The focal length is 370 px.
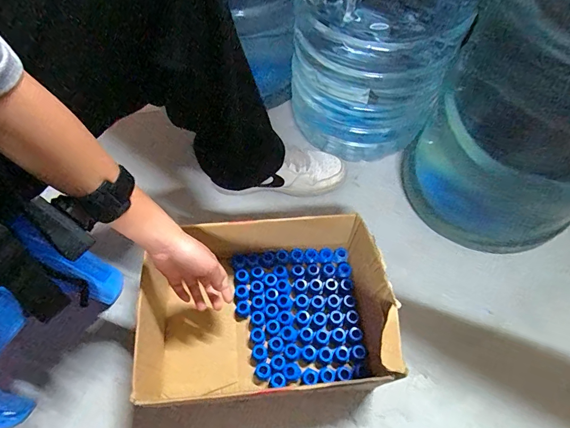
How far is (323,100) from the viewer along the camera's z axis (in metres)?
0.59

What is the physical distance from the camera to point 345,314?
55.4 centimetres

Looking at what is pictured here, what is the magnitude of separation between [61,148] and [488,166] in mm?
546

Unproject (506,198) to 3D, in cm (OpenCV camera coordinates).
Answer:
(32.3, -2.3, 55.5)

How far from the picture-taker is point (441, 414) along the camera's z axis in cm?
51.5

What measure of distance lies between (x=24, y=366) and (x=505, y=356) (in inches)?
27.26

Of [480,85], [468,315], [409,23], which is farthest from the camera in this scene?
[468,315]

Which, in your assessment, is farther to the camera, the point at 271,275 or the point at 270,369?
the point at 271,275

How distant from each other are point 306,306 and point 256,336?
8.6 cm

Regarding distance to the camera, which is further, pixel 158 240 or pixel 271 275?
pixel 271 275

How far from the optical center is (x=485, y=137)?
1.766 ft

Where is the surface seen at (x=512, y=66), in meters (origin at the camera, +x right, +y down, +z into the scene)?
(0.268, -0.174, 0.448)

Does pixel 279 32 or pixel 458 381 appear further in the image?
pixel 279 32

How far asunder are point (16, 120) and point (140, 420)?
412mm

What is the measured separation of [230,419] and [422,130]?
0.53m

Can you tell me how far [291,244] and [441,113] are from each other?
12.03 inches

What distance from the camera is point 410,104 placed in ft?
1.91

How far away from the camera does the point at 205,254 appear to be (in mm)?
445

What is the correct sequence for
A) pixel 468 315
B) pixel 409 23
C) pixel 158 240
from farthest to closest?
pixel 468 315, pixel 409 23, pixel 158 240

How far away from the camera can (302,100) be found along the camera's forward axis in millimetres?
639

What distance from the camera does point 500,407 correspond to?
1.712 ft

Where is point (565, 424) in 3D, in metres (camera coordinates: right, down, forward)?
(0.373, 0.280, 0.507)

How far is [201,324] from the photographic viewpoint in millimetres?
561
